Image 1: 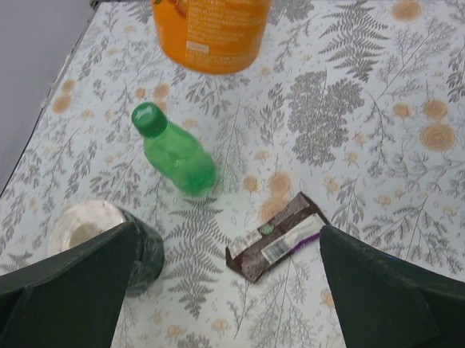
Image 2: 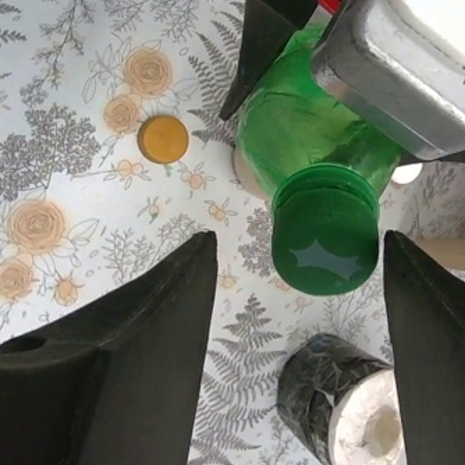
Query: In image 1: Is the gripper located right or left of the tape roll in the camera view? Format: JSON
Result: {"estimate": "right"}
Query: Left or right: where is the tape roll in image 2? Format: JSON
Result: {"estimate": "right"}
